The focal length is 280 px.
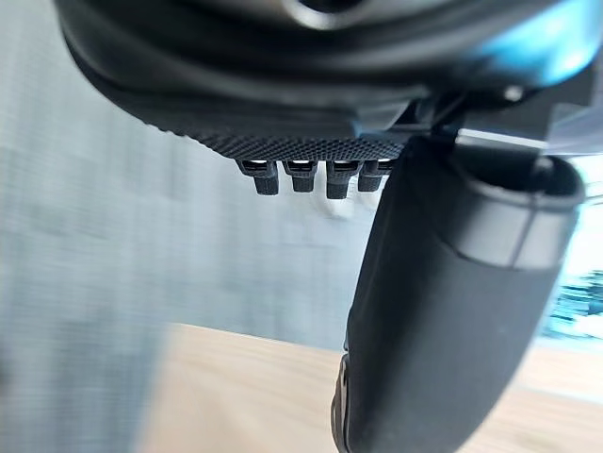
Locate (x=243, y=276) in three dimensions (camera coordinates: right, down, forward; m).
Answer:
(-0.182, 0.094, 0.726)

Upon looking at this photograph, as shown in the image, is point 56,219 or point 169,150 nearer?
point 56,219

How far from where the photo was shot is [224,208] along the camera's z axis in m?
0.71

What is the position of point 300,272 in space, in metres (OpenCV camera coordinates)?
(-0.043, 0.100, 0.866)

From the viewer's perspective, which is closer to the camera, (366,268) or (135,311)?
(366,268)

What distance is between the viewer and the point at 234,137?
6.7 centimetres

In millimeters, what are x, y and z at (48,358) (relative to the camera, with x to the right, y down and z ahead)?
(-431, 192, 449)

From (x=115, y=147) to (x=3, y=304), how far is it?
0.32m

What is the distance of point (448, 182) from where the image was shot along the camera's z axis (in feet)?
0.15

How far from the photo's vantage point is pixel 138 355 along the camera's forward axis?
54.0cm

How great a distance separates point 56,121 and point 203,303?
0.43 meters

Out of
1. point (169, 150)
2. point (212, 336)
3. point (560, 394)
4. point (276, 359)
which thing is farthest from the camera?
point (169, 150)

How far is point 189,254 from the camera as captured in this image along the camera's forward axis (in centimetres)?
63.1

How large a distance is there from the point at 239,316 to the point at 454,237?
719mm

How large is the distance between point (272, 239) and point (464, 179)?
77.5cm

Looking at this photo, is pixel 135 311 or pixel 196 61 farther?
pixel 135 311

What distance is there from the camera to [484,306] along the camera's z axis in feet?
0.16

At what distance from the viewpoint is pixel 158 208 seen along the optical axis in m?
0.59

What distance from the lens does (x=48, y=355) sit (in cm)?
44.9

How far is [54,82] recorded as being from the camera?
48.9cm

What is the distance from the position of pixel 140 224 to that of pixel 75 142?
0.18 m

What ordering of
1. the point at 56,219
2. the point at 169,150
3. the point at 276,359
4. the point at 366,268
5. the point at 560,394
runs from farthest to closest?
the point at 169,150 → the point at 56,219 → the point at 276,359 → the point at 560,394 → the point at 366,268

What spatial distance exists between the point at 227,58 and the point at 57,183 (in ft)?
2.02
